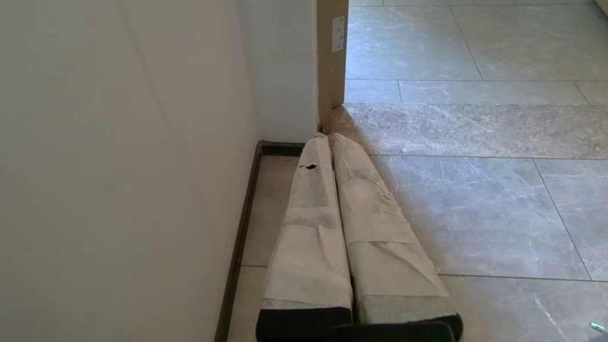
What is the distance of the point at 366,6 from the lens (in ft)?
5.74

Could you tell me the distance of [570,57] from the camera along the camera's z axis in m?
1.40

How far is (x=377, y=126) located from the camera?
3.825ft

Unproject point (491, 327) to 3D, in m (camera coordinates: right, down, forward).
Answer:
(0.373, 0.313, 0.750)

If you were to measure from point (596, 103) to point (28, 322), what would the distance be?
1521 mm

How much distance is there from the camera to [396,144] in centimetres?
110.7

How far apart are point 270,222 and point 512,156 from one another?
0.71 meters

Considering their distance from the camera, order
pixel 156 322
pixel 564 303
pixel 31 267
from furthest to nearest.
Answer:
pixel 564 303 > pixel 156 322 > pixel 31 267

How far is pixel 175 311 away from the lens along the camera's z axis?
518 mm

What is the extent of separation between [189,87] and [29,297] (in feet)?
1.17

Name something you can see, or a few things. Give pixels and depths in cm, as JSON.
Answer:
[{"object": "pale plain wall", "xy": [91, 143], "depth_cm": 32.2}]

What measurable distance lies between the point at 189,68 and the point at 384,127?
0.75 m

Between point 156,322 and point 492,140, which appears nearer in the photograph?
point 156,322

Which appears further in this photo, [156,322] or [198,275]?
[198,275]

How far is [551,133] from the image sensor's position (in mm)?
1120

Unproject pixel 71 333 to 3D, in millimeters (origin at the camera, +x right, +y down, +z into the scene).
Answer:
(-193, 135, 305)

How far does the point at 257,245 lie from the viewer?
893mm

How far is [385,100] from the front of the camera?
49.23 inches
